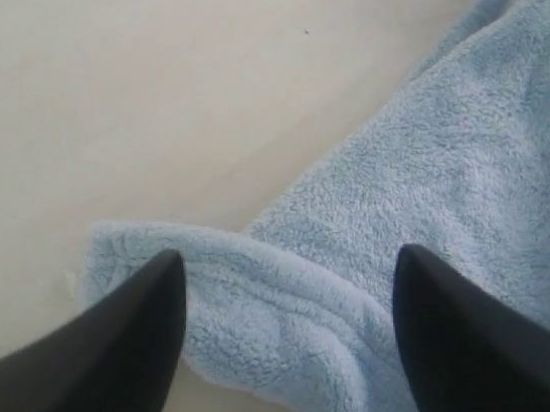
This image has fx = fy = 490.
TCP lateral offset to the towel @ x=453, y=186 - Right 8 cm
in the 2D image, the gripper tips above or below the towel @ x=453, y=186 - Below
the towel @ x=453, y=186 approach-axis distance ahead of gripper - 13 cm
